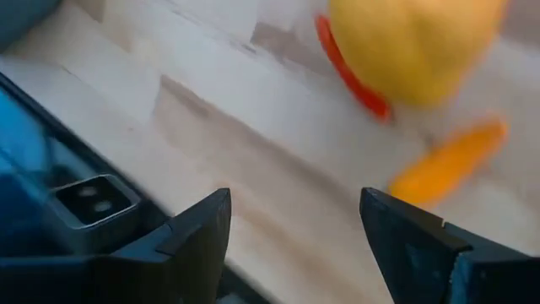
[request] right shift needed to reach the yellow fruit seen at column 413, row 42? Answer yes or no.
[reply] Yes
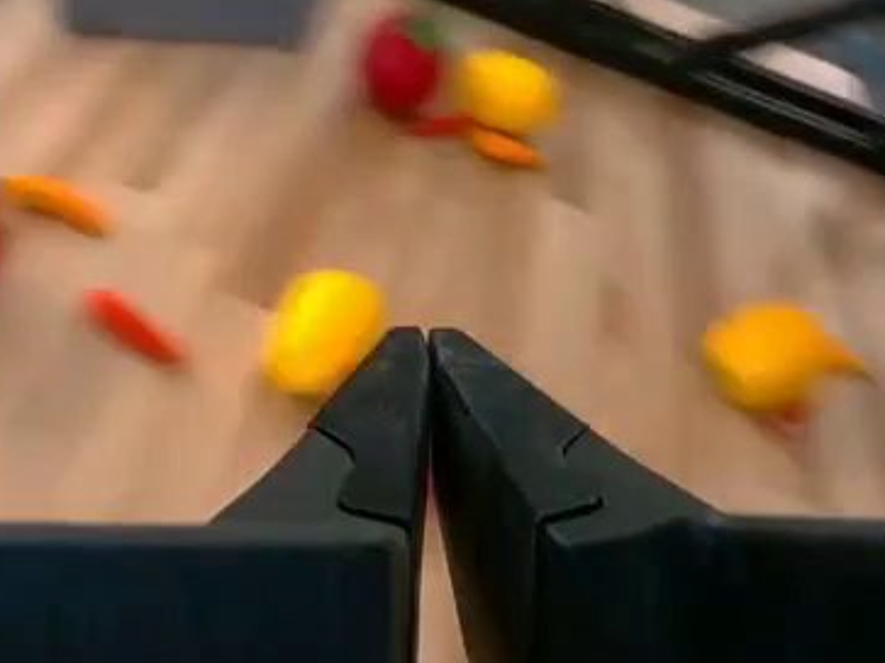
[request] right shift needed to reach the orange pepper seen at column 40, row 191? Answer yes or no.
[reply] No
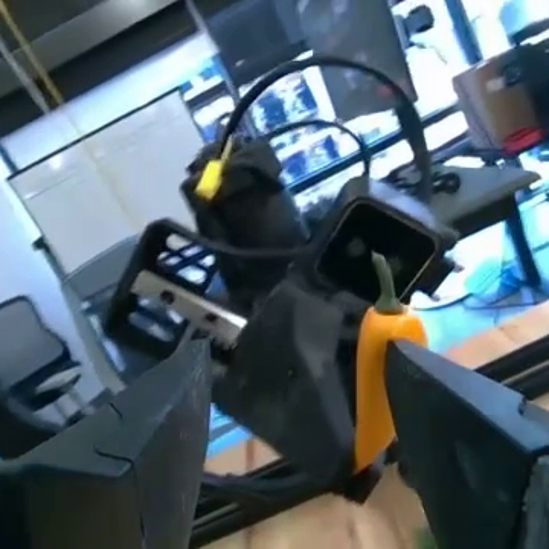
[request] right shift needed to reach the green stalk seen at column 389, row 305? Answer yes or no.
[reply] Yes
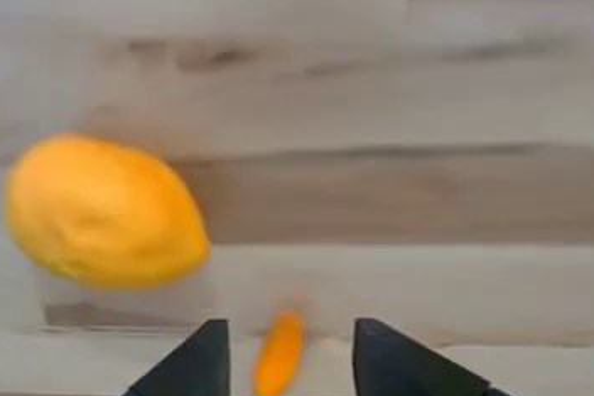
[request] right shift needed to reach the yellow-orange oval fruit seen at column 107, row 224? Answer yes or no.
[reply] No
